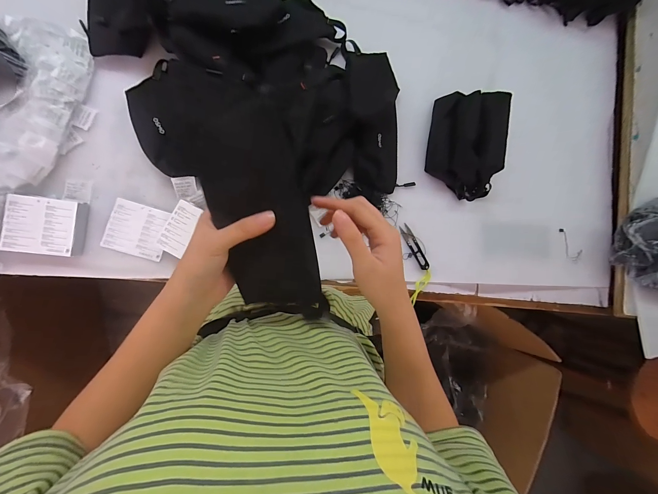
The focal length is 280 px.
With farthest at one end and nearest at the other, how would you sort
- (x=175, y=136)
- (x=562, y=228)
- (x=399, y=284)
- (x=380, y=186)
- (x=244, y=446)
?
(x=562, y=228), (x=380, y=186), (x=175, y=136), (x=399, y=284), (x=244, y=446)

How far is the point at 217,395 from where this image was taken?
20.6 centimetres

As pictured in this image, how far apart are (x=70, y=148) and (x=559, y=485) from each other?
2228mm

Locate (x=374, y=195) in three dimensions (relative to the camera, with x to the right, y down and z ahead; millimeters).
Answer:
(88, -100, 546)

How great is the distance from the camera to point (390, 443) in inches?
7.78

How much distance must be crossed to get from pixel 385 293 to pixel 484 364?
1.005 metres

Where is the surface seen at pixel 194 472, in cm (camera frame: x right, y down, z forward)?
(-7.6, 12.8, 16.2)

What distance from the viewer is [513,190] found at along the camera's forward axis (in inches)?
25.39

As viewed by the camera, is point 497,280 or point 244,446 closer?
point 244,446

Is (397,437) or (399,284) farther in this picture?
(399,284)

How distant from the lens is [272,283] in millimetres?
503

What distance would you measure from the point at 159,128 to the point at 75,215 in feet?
0.663

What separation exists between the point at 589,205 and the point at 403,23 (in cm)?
57.7

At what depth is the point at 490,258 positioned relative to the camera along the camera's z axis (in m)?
0.652

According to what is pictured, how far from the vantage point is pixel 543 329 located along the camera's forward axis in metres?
1.414

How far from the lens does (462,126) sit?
0.557 m

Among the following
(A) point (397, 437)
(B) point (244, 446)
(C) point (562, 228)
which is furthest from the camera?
(C) point (562, 228)

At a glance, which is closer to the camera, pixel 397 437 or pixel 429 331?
pixel 397 437

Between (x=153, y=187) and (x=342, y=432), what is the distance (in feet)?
1.635

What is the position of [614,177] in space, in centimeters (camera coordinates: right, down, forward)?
(66.0, -16.1, 65.9)

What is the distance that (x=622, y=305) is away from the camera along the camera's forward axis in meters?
0.630

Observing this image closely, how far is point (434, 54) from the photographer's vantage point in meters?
0.608

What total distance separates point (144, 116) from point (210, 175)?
14.7cm
